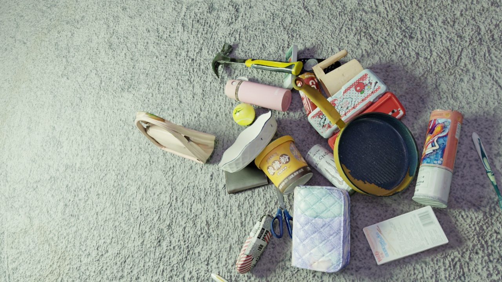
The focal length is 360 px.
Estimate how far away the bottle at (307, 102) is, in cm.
98.1
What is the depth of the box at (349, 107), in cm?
89.8
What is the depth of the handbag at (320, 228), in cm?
84.3
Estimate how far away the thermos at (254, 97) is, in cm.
106.2
